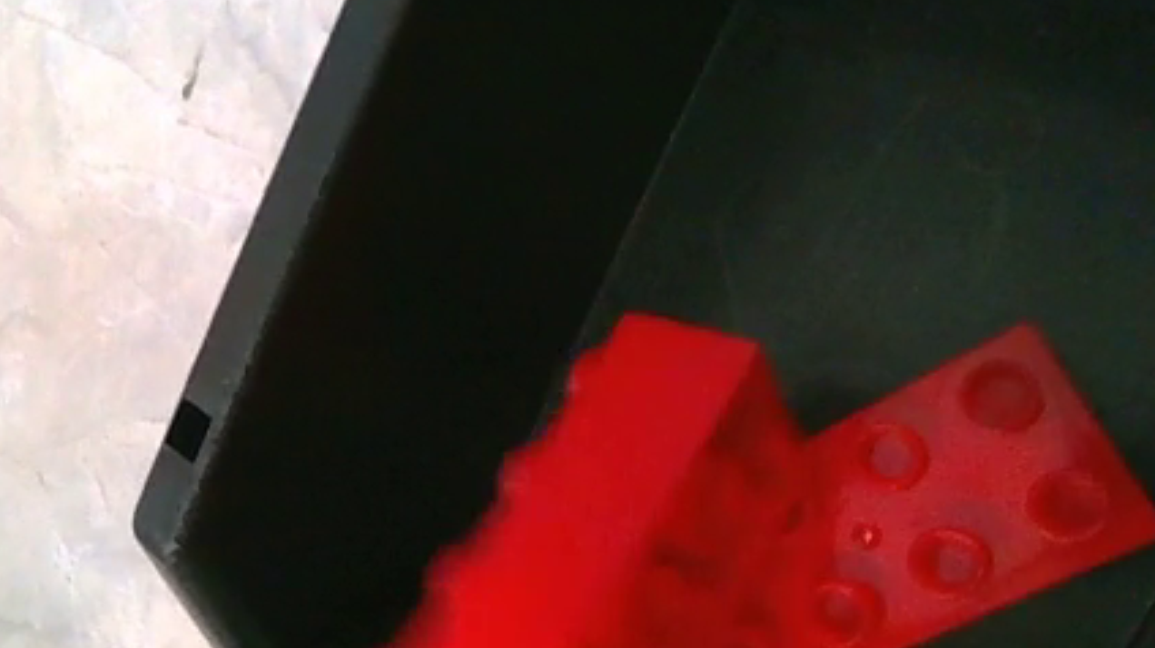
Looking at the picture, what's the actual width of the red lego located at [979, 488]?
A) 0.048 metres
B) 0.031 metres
B) 0.031 metres

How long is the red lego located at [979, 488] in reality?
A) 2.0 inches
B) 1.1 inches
A) 2.0 inches

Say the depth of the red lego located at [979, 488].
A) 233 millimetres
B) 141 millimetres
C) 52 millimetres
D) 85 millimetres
B) 141 millimetres

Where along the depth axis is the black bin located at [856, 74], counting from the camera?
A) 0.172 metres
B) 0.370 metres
A) 0.172 metres

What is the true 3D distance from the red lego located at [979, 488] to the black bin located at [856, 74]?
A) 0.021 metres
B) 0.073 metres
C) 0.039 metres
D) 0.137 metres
B) 0.073 metres

